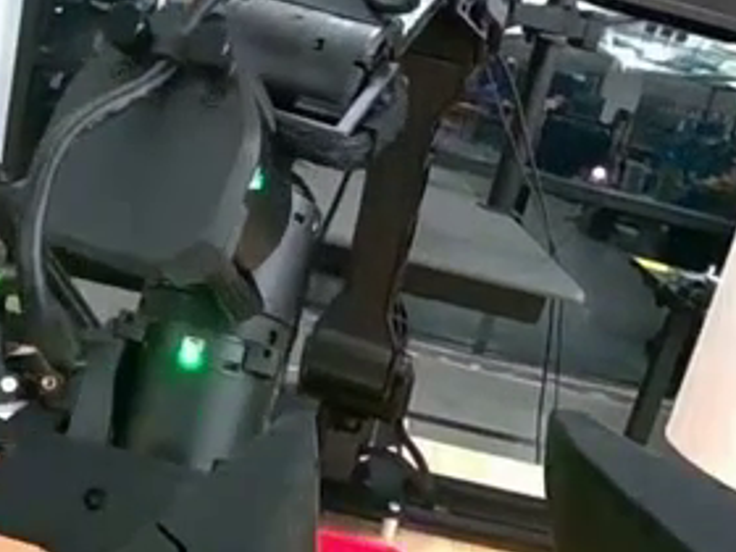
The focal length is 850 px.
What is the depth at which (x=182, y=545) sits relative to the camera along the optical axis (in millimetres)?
69

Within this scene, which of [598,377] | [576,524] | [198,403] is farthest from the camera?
[598,377]

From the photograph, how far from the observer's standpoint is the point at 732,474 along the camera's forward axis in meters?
0.514

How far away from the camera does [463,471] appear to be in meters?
0.838

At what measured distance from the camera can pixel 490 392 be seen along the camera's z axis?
3558 mm

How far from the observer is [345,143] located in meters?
0.276

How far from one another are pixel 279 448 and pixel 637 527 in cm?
3.7

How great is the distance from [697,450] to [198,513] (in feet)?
1.713

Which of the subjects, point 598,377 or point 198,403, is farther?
point 598,377

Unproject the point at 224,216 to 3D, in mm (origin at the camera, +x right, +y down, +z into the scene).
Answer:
(-42, -17, 249)

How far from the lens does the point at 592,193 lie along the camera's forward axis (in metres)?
3.718

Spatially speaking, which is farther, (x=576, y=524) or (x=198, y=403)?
(x=198, y=403)

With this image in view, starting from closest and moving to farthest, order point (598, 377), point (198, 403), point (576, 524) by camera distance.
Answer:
point (576, 524), point (198, 403), point (598, 377)

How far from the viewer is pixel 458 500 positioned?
75.8 centimetres

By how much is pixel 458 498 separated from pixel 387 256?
26.2 cm

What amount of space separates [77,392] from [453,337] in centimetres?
357.8

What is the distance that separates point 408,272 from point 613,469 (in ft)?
3.378

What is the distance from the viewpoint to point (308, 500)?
91 millimetres

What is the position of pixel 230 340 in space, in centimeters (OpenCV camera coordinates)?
(-4.3, 2.0, 26.8)

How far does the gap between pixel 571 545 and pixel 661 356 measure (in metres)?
3.189

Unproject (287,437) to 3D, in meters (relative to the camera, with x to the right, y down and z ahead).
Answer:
(-0.009, 0.018, 0.096)

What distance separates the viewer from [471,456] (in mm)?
878
